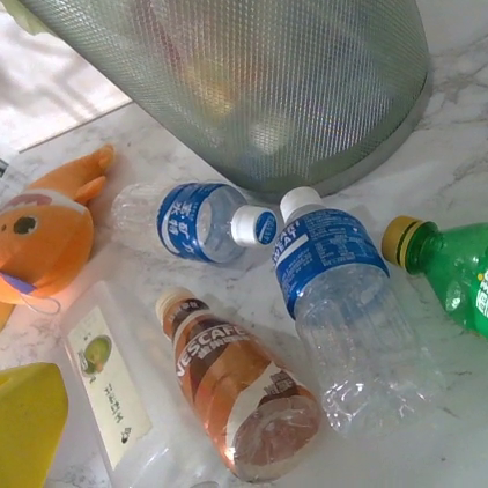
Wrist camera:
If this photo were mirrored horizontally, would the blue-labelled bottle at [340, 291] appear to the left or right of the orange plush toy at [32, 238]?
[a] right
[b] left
b
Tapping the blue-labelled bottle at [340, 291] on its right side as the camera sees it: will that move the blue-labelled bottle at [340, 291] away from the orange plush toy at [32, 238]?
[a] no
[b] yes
a
